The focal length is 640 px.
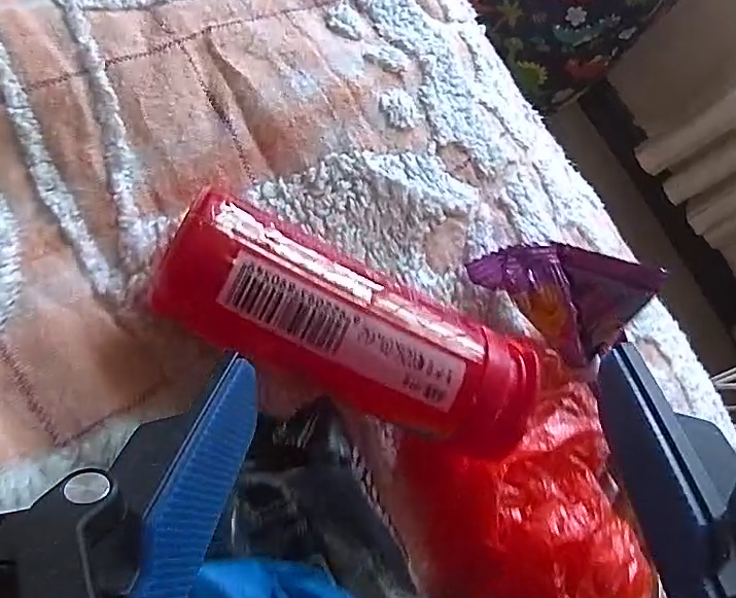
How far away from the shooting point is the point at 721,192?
3.782 ft

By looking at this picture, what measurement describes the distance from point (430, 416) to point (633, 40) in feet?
3.552

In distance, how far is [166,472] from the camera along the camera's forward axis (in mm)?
86

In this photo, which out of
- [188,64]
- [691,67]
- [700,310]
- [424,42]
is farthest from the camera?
[700,310]

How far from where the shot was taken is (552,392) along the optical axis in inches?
7.17

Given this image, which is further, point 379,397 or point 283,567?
point 379,397

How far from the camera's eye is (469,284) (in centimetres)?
20.1

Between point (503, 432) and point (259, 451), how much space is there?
0.058 meters

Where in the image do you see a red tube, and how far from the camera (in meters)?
[344,323], 0.134 meters

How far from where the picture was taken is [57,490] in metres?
0.079

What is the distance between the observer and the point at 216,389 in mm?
108

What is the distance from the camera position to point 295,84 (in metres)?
0.177

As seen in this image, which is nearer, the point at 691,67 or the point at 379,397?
the point at 379,397

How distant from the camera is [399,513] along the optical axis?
0.521 feet

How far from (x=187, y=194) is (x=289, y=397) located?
5.6cm

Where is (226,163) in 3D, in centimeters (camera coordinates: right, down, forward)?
(-3.7, -3.5, 16.0)

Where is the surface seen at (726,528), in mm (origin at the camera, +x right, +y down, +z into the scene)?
(45, 31, 69)

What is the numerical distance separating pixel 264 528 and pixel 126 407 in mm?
38
